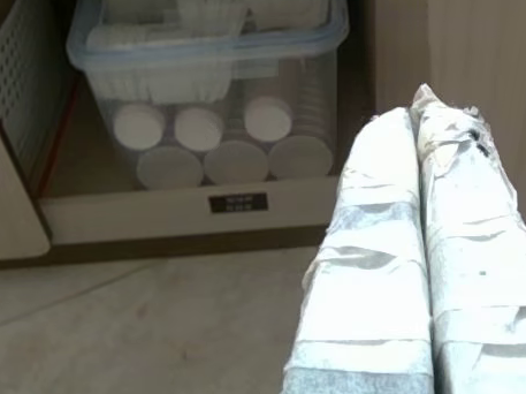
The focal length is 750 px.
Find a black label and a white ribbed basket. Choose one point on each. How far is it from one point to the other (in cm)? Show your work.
Black label: pixel (231, 203), depth: about 89.3 cm
White ribbed basket: pixel (22, 62), depth: about 91.2 cm
Gap in the image plane: about 31.2 cm
Depth gap = 91.2 - 89.3 = 1.9 cm
Total distance = sqrt(gap in the image plane^2 + depth gap^2) = sqrt(31.2^2 + 1.9^2) = 31.3 cm
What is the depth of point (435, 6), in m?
0.498
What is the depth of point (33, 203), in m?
0.842
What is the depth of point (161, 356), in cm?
85.8
